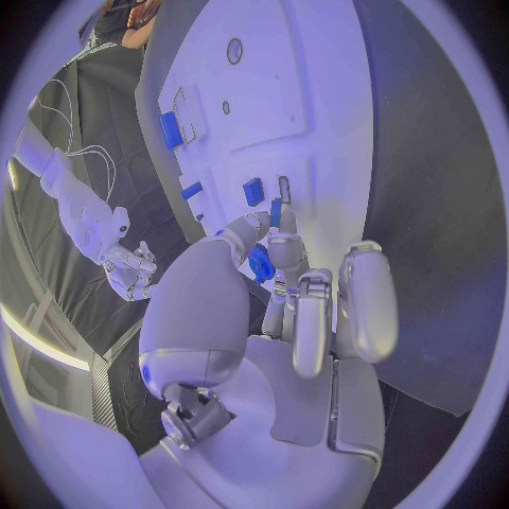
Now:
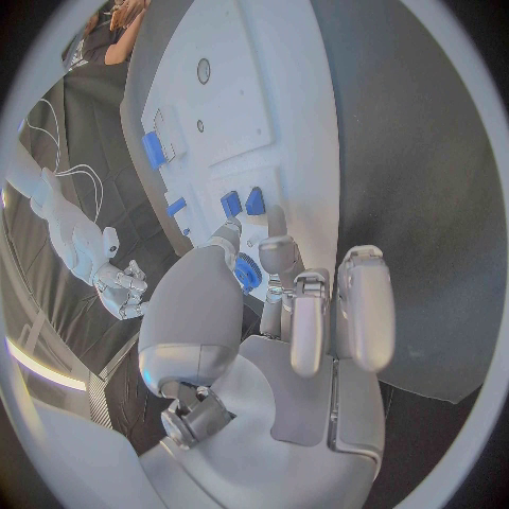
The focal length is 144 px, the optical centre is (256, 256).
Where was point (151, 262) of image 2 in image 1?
[161, 248]
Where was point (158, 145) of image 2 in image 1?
[176, 128]
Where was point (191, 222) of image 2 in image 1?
[206, 207]
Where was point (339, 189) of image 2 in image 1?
[369, 185]
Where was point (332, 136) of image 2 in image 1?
[366, 131]
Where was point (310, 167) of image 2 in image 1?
[342, 159]
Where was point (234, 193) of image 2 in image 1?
[258, 180]
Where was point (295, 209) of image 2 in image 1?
[322, 201]
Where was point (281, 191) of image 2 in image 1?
[309, 181]
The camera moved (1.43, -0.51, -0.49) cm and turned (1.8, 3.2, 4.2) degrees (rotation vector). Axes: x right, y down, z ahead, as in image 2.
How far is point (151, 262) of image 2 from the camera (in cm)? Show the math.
Match in image 1: (161, 248)
Lens distortion: too large to triangulate
Depth by eye ≈ 97.7 cm
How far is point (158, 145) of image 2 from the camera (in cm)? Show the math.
Match in image 1: (176, 128)
Lens distortion: too large to triangulate
Depth by eye ≈ 22.5 cm
